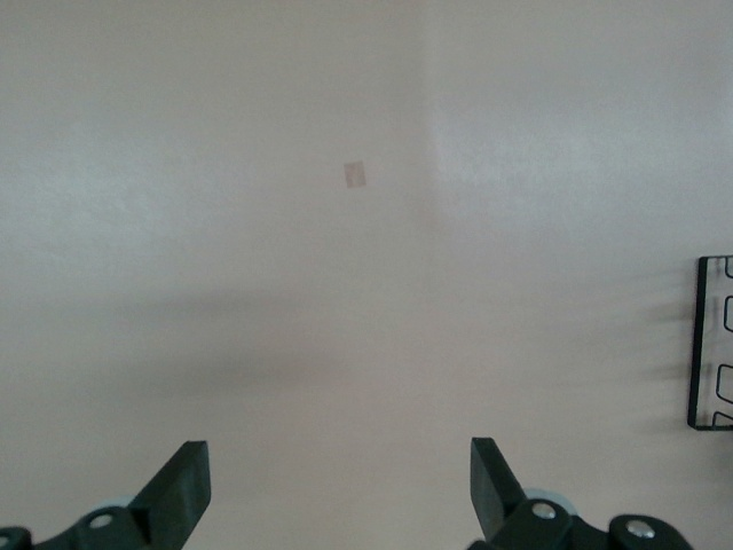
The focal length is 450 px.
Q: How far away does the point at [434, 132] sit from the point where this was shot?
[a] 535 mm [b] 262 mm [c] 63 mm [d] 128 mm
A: a
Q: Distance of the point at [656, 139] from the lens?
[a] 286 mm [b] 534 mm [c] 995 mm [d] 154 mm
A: b
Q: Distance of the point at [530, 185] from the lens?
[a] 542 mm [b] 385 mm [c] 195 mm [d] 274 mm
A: a
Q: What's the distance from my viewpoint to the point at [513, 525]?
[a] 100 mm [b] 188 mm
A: a
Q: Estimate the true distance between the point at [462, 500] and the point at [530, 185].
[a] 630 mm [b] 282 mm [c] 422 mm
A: c
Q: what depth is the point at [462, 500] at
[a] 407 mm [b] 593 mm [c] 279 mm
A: b
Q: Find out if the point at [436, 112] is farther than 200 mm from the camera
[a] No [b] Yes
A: b
